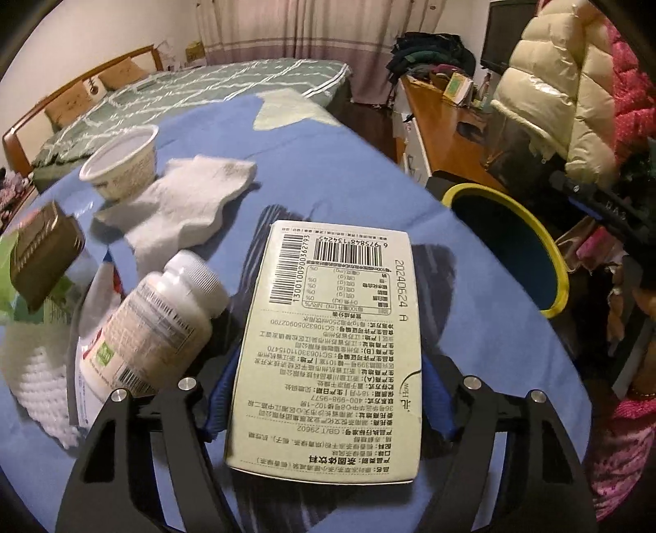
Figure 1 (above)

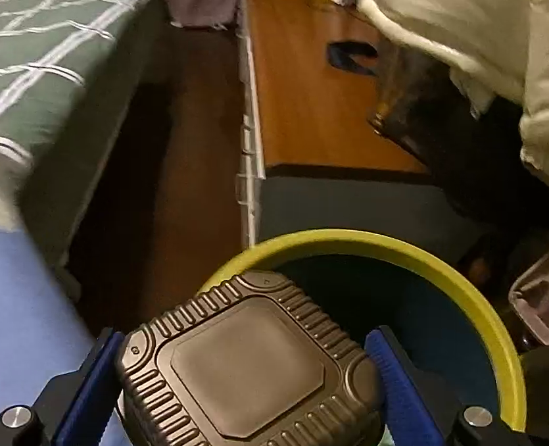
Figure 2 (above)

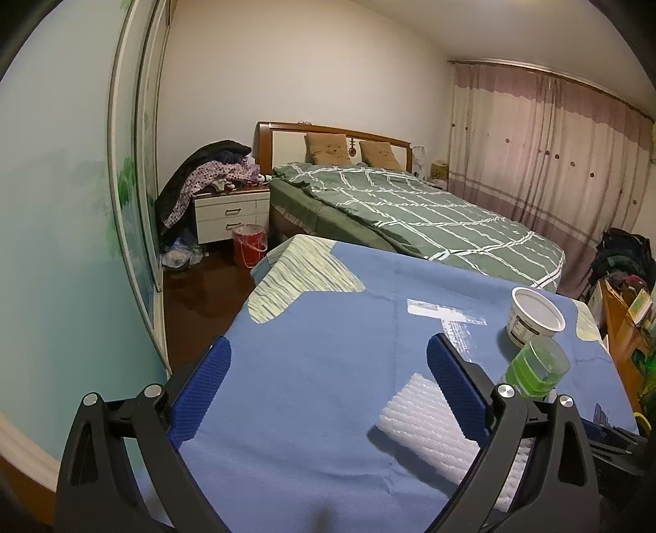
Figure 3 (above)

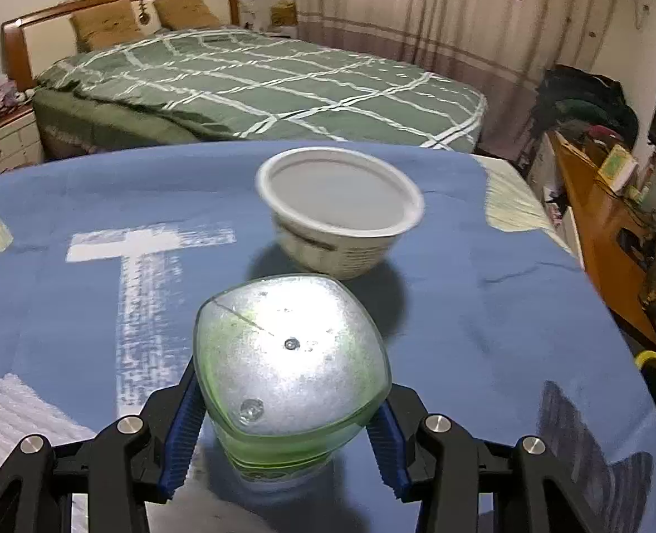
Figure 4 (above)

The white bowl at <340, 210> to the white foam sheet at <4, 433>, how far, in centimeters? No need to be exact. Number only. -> 23
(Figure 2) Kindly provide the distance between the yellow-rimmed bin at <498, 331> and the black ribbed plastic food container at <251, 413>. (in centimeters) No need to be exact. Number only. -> 24
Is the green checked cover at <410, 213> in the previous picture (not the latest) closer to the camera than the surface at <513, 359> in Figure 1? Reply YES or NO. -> NO
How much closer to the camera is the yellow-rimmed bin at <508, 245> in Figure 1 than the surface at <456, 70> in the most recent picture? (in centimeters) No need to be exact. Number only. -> 199
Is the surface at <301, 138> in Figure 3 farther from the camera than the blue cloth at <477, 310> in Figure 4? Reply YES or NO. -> YES
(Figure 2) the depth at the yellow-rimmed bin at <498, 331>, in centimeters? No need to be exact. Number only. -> 25
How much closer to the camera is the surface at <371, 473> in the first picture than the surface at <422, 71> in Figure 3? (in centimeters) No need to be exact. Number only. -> 224
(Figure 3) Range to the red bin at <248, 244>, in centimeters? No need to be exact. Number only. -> 173
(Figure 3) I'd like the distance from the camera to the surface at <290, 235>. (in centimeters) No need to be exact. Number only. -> 170
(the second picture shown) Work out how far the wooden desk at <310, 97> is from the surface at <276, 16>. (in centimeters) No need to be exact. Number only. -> 55
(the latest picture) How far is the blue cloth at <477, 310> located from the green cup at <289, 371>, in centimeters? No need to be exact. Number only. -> 17
